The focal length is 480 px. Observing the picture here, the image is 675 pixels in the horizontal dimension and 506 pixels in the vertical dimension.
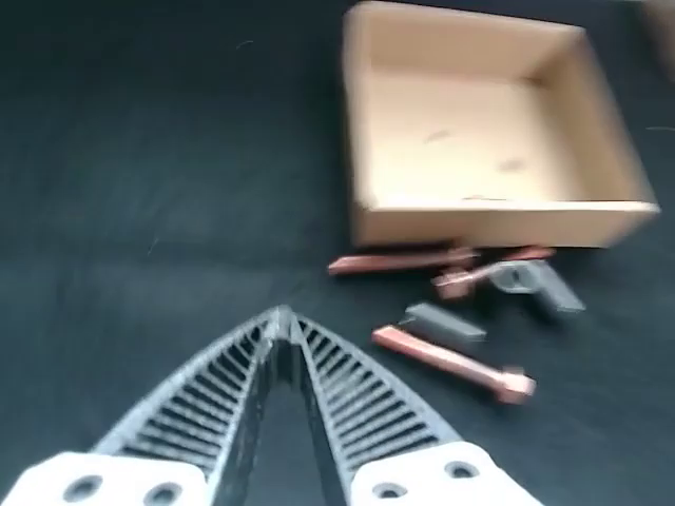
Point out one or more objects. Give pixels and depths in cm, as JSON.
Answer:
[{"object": "bolt", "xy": [451, 364], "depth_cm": 22.5}]

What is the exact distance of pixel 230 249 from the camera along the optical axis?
0.266m

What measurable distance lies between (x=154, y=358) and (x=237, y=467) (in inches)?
6.03

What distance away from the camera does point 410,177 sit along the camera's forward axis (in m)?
0.306

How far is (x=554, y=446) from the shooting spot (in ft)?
0.706

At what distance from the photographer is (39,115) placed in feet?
1.037

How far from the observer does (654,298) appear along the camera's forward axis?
26.6cm

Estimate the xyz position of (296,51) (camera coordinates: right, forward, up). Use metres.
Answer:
(-0.033, 0.378, 0.159)

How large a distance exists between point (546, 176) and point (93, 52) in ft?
1.116

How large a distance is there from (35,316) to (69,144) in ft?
0.401

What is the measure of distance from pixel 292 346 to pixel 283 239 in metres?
0.160

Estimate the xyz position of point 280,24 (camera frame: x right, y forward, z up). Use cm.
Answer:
(-4.9, 39.7, 18.9)

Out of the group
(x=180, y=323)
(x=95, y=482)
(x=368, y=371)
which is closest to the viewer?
(x=95, y=482)

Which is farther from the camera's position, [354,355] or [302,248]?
[302,248]

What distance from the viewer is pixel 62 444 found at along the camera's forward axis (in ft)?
0.664

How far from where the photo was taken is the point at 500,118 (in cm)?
34.7

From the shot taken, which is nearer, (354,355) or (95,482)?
(95,482)

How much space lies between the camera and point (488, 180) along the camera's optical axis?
1.016 ft
